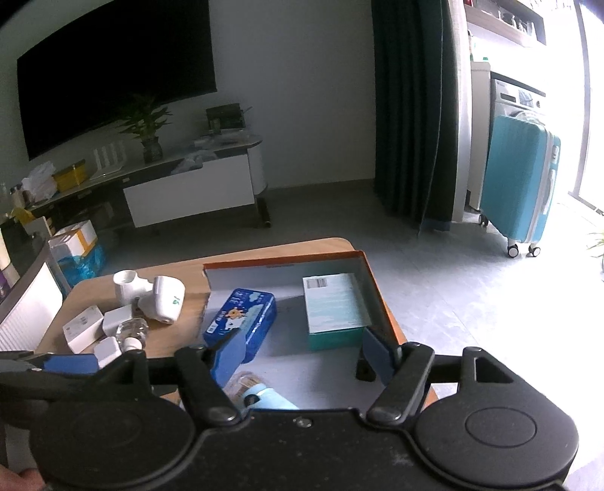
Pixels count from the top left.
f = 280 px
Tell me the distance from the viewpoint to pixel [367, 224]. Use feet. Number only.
4.5
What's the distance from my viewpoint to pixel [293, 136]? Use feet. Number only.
4.8
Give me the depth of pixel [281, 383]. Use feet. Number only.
0.9
